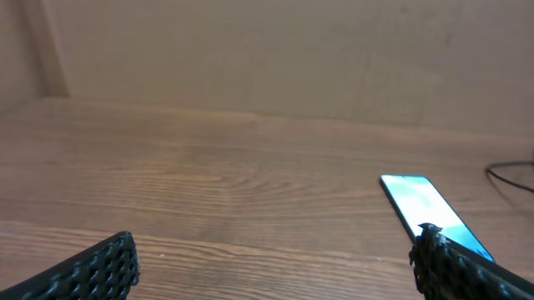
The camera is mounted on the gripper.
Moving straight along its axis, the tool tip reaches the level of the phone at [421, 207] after 22 cm.
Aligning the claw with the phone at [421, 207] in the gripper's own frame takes 21 cm right and 15 cm down.
